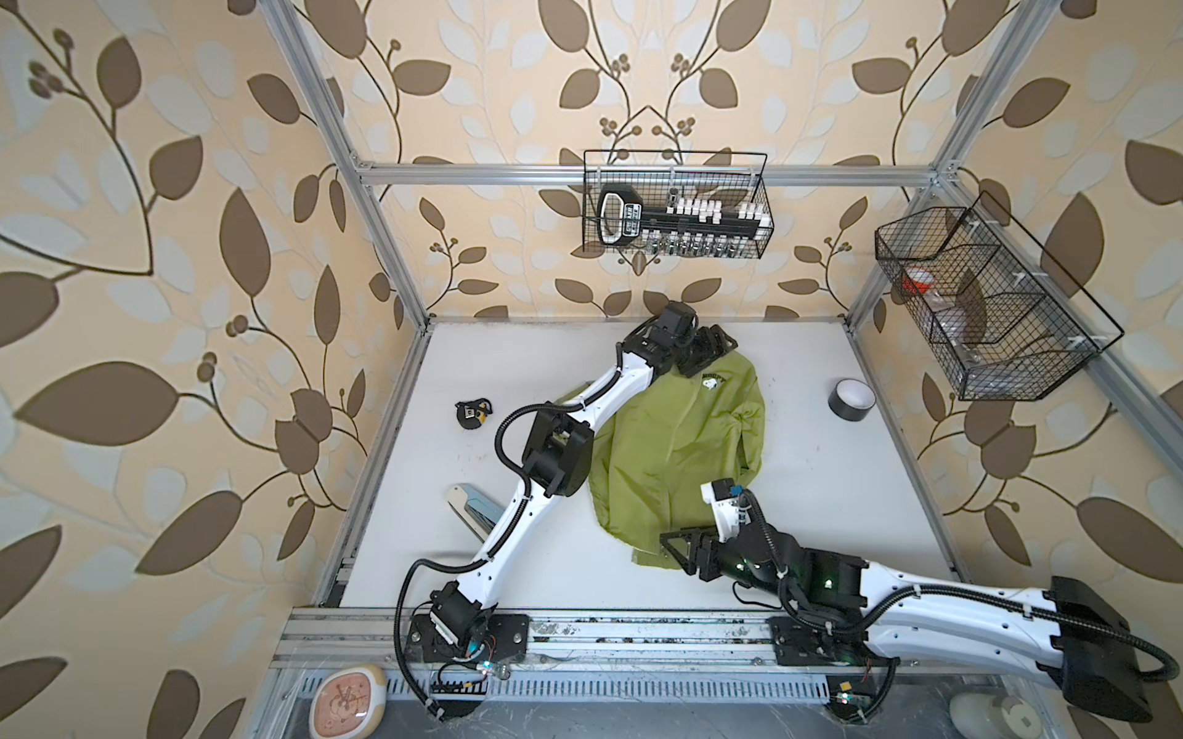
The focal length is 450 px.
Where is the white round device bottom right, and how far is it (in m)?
(981, 715), 0.638 m
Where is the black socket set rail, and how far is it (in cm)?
(678, 226), 86.0 cm
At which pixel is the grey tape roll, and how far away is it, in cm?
(849, 399), 105.9 cm
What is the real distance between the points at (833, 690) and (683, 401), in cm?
53.6
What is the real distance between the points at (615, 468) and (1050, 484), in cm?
70.9
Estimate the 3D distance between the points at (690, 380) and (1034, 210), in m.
0.640
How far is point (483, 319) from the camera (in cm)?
125.1
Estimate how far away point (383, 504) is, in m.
0.934
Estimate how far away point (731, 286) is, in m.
1.188
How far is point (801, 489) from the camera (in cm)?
91.3
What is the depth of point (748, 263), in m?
1.129
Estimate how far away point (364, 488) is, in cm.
98.6
